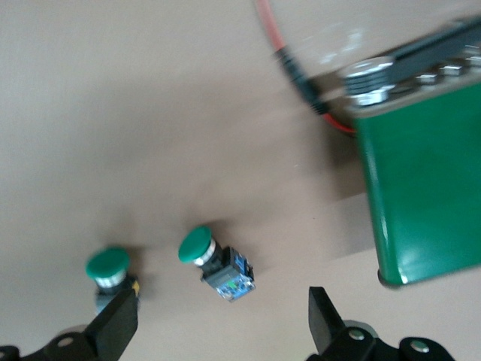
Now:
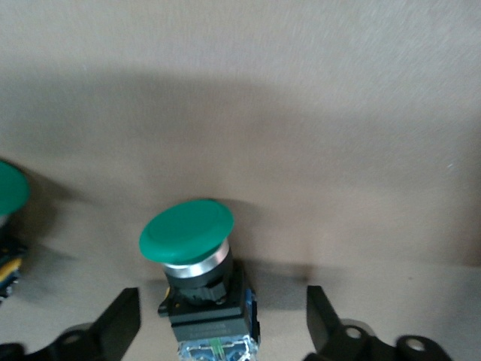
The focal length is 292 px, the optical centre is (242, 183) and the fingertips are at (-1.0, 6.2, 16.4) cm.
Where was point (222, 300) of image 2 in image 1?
[221, 265]
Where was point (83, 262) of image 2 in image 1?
[163, 273]
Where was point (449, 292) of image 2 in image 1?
[337, 217]
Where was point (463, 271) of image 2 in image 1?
[337, 204]
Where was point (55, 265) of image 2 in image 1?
[151, 278]
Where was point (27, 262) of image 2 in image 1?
[139, 282]
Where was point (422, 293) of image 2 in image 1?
[325, 222]
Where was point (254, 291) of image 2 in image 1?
[243, 255]
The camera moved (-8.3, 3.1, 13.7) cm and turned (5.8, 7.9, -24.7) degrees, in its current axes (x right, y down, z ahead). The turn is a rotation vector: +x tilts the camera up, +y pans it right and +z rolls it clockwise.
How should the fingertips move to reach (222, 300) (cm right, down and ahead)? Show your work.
In image 1: (221, 265)
Lens distortion: small
Without the rotation = (221, 265) rotated by (-5.8, -7.9, 24.7) degrees = (138, 273)
Shift in x = 138 − 222 = -84 px
Pixels from centre = 138 − 242 = -104 px
Depth = (focal length × move right − pixels from centre × move ahead) / shift = (292 × (-8.3) − (-104) × 13.7) / (-84) = (-2423.6 − (-1424.8)) / (-84) = -998.8 / (-84) = 11.9 cm
Right of the camera = (x − centre x) × depth / focal length = (222 − 242) × 11.9 / 292 = -0.8 cm
Down from the camera = (y − centre y) × depth / focal length = (300 − 183) × 11.9 / 292 = 4.8 cm
From the fingertips = (right, down, depth) − fingertips = (-0.8, 4.8, 11.9) − (-1.0, 6.2, 16.4) = (0.2, -1.4, -4.5) cm
Between the fingers? no
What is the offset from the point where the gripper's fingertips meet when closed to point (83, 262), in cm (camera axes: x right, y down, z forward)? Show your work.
In image 1: (163, 273)
Lens distortion: small
Without the rotation = (163, 273) rotated by (-5.8, -7.9, 24.7) degrees = (75, 257)
Shift in x = 75 − 83 = -8 px, too small to triangulate
Depth by eye ≈ 14.9 cm
Right of the camera = (x − centre x) × depth / focal length = (83 − 242) × 14.9 / 292 = -8.1 cm
Down from the camera = (y − centre y) × depth / focal length = (262 − 183) × 14.9 / 292 = 4.0 cm
From the fingertips = (right, down, depth) − fingertips = (-8.1, 4.0, 14.9) − (-1.0, 6.2, 16.4) = (-7.1, -2.2, -1.5) cm
Between the fingers? no
